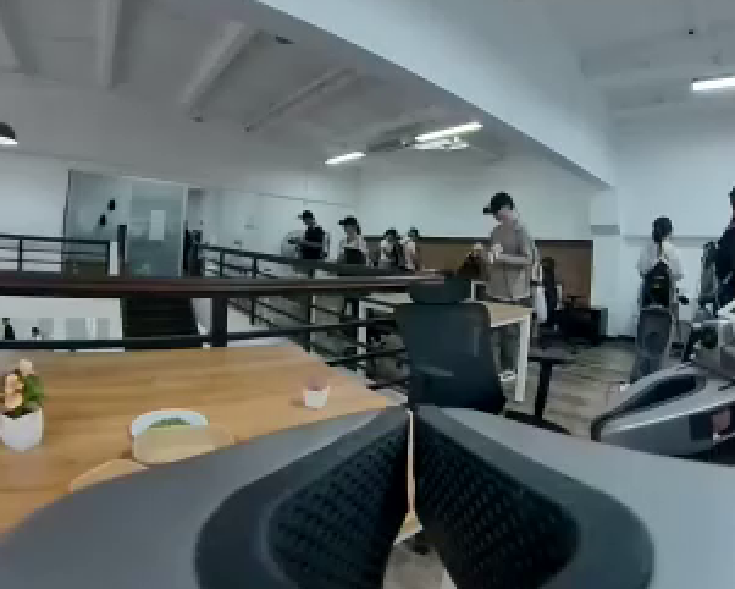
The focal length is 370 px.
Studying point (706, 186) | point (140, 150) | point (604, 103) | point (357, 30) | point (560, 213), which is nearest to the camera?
point (357, 30)

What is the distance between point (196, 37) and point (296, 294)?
3996 mm

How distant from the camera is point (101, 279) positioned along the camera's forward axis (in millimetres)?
1182

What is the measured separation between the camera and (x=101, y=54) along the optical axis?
370.4cm

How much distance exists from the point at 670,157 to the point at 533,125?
255.1 cm

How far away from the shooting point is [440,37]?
1.94m

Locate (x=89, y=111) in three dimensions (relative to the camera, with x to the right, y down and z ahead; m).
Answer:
(-4.373, -2.592, 4.534)

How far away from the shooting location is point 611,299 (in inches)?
165.16

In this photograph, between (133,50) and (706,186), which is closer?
(706,186)

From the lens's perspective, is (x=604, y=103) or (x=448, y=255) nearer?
(x=604, y=103)

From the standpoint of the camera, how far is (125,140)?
4.99 meters

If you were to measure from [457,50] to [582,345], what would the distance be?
382.3cm

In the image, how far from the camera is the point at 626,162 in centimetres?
388.3

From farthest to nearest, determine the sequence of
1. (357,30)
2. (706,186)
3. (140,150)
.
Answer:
(140,150)
(706,186)
(357,30)

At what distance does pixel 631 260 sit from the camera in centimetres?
399.9

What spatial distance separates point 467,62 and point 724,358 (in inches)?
99.60

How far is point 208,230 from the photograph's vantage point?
5.56 metres

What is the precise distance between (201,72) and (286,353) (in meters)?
4.83

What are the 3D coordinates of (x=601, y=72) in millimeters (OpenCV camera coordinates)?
(2642, -2426, 3152)

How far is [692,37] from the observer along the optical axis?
7.465 ft

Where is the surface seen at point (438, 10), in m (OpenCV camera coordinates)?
(0.438, -1.828, 1.912)

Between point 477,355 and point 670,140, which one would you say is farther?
point 670,140

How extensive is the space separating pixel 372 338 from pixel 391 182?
10.682ft
